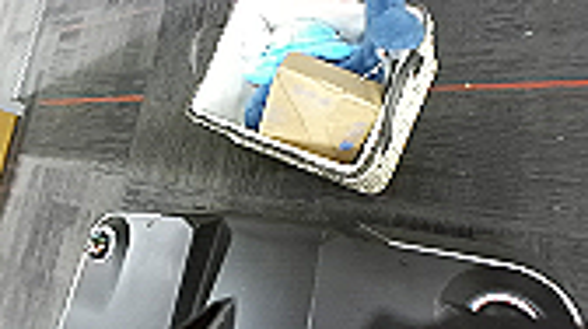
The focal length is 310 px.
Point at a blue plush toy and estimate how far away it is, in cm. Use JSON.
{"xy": [393, 29], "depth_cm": 40.9}
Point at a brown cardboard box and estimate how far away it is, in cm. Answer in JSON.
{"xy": [323, 106], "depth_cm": 46.5}
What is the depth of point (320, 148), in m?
0.516
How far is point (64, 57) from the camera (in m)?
1.214
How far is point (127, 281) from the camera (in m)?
0.454
